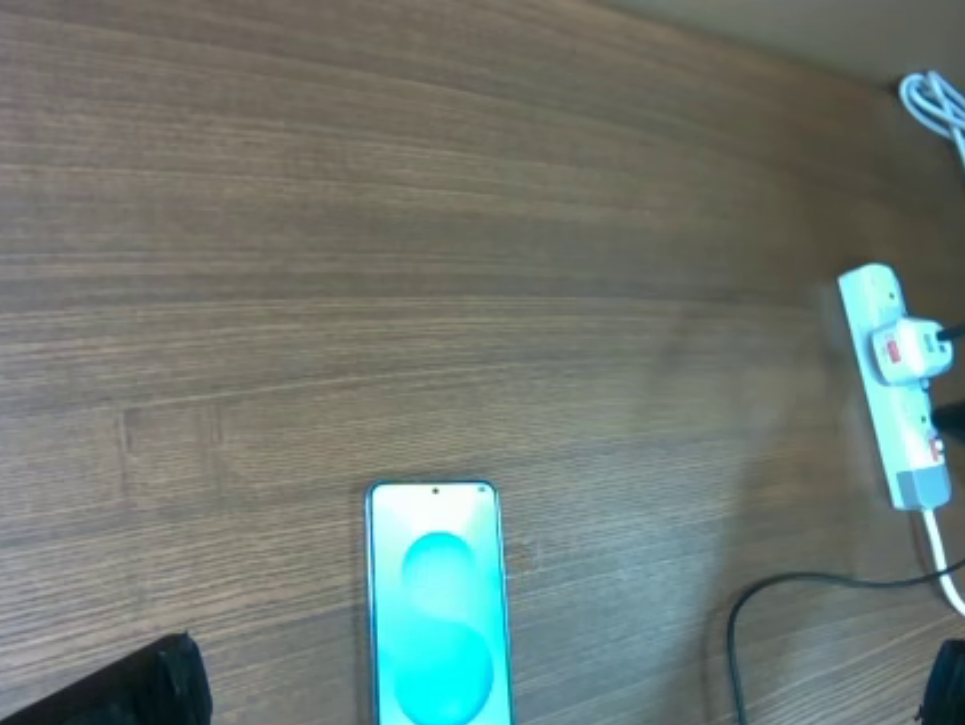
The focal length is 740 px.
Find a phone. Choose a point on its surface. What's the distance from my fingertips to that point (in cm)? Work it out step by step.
Where the fingertips would meet: pixel (570, 675), depth: about 9.5 cm
Phone: pixel (435, 550), depth: about 36.8 cm
Ahead = object depth - fingertip depth = 36.8 - 9.5 = 27.3 cm
Right of the fingertips: about -7.0 cm
Down from the fingertips: about 3.4 cm
Straight-line distance = sqrt(ahead^2 + right^2 + down^2) = sqrt(27.3^2 + (-7.0)^2 + 3.4^2) = 28.4 cm
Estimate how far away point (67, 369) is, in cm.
30.6
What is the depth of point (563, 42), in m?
0.511
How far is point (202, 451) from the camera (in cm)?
32.7
